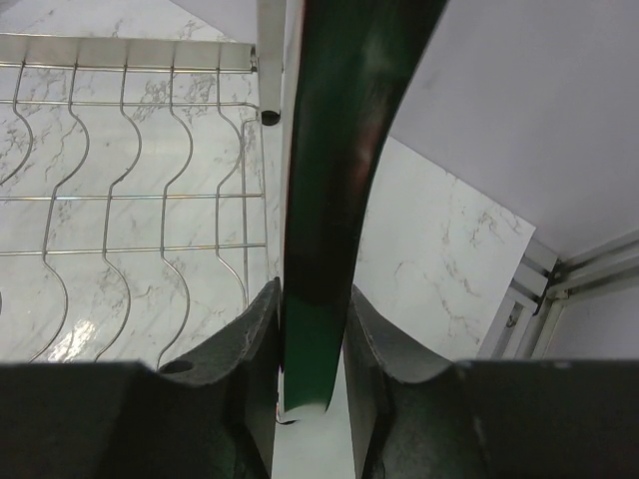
Check which of the point at (459, 148) and the point at (548, 445) is farther from the camera.
Answer:
the point at (459, 148)
How much distance lies between the point at (202, 270) and the point at (548, 445), point to point?
Answer:
approximately 307 millimeters
What's the spatial distance between the point at (459, 148) and the point at (234, 214)?
Answer:
approximately 210 millimeters
Give the depth of the point at (187, 291) relative to the camera.
Answer:
approximately 308 millimeters
